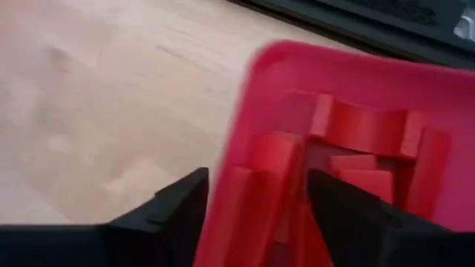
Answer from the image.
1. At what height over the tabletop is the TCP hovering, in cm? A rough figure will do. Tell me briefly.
The fingertips are 8 centimeters off the tabletop.
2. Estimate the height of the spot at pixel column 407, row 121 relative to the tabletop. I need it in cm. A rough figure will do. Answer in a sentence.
The spot at pixel column 407, row 121 is 3 centimeters above the tabletop.
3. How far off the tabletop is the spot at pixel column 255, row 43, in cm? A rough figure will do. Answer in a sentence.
Relative to the tabletop, the height of the spot at pixel column 255, row 43 is 0 centimeters.
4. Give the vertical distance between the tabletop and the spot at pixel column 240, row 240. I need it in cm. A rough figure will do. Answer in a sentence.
The spot at pixel column 240, row 240 is 5 centimeters above the tabletop.
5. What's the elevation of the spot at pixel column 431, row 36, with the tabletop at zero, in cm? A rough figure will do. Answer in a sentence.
Relative to the tabletop, the height of the spot at pixel column 431, row 36 is 2 centimeters.
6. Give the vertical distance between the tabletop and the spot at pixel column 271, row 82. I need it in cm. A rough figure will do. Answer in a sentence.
Measured up from the tabletop, the spot at pixel column 271, row 82 is at 5 centimeters.
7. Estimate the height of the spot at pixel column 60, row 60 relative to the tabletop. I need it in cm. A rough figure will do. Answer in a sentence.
The spot at pixel column 60, row 60 is 0 centimeters above the tabletop.
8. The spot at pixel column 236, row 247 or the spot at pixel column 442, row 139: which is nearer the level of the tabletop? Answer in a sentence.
The one that's lower is the spot at pixel column 442, row 139.
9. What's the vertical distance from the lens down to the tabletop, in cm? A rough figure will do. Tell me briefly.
The lens's height over the tabletop is 19 centimeters.
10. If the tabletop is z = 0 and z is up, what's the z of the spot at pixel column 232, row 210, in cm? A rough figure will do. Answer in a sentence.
Measured up from the tabletop, the spot at pixel column 232, row 210 is at 6 centimeters.
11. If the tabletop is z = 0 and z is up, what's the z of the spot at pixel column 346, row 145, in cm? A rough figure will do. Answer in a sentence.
Relative to the tabletop, the height of the spot at pixel column 346, row 145 is 2 centimeters.
